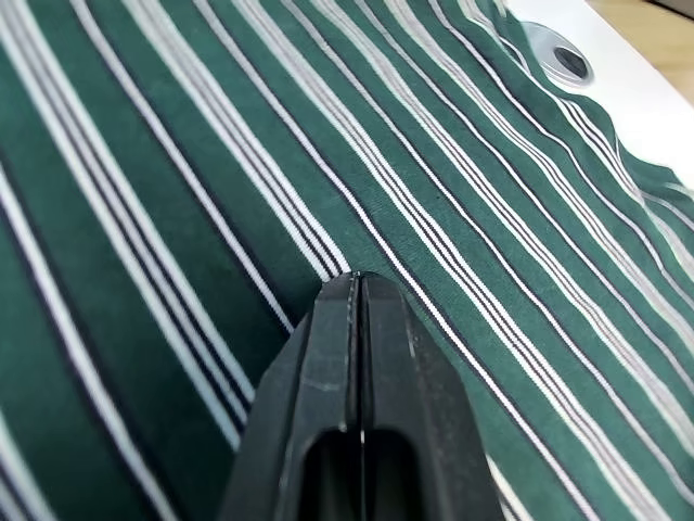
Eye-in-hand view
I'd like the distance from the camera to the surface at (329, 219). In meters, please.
0.111 meters
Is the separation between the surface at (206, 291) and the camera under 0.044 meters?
No
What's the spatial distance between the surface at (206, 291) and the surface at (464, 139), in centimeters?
13.2 centimeters
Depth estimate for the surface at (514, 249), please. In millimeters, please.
133 millimeters
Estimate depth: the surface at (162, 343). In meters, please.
0.081 meters
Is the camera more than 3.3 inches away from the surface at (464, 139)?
Yes
